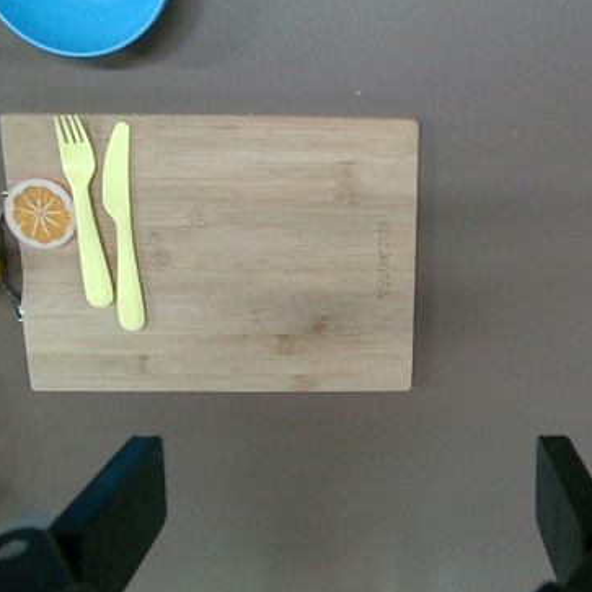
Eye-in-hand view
The TCP must translate sideways to align with the orange @ 39,211, by 0.270 meters to the left.
The axial distance from the jaws to the orange @ 39,211 is 0.339 meters.
